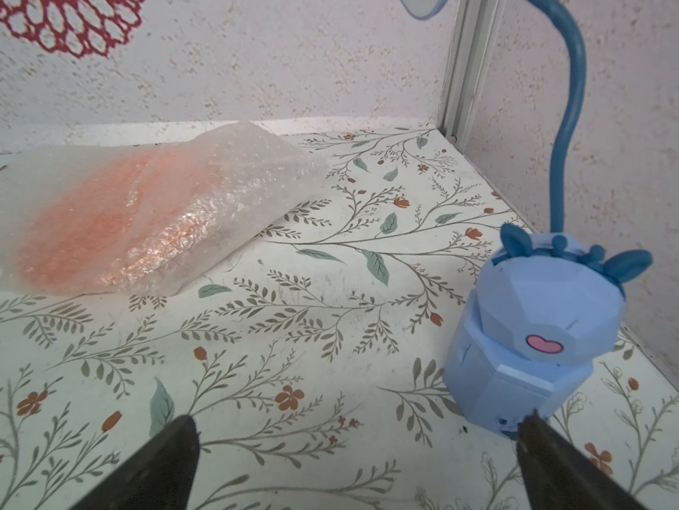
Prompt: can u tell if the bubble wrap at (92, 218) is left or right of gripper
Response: left

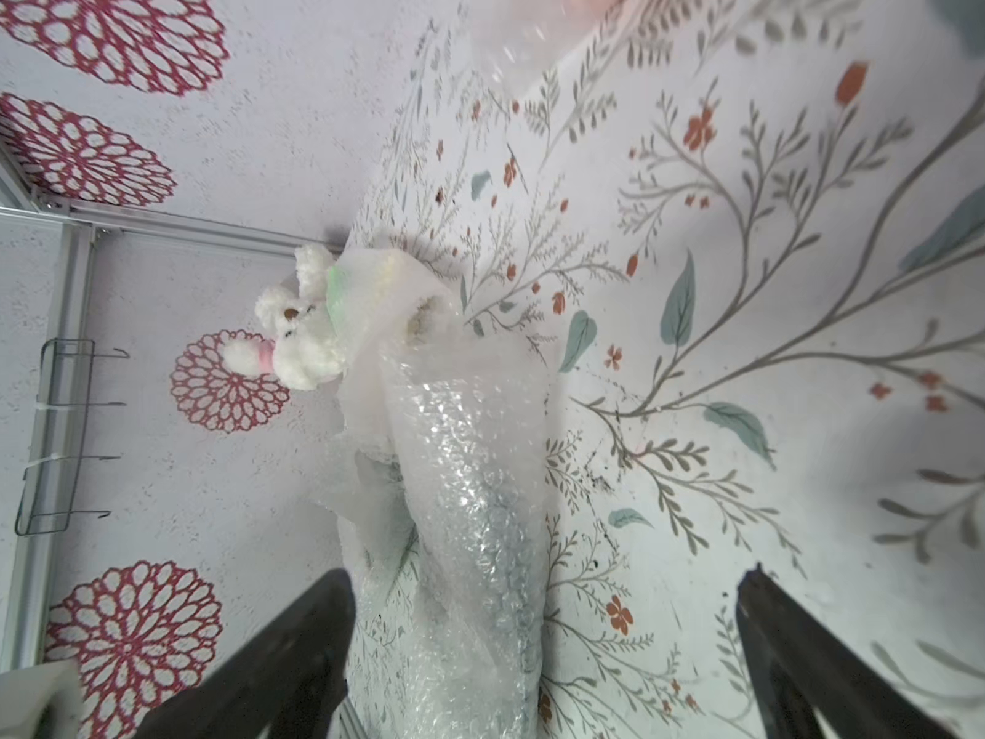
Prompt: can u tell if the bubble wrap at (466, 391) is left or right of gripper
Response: left

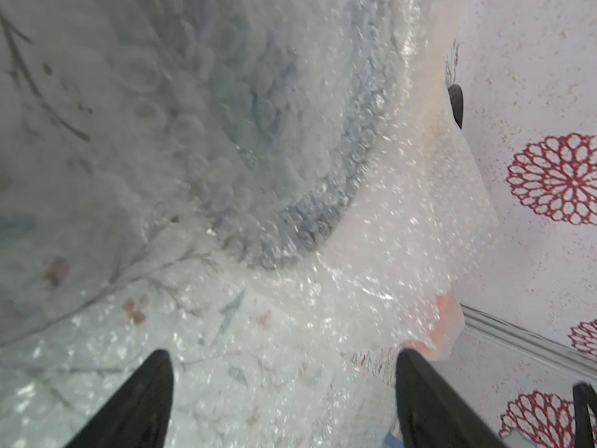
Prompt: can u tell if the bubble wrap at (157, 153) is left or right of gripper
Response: left

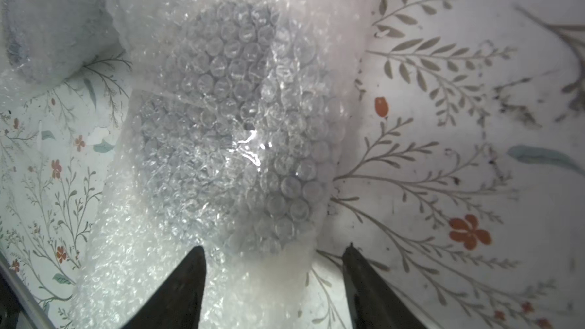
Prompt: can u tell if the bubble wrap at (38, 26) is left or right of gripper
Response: left

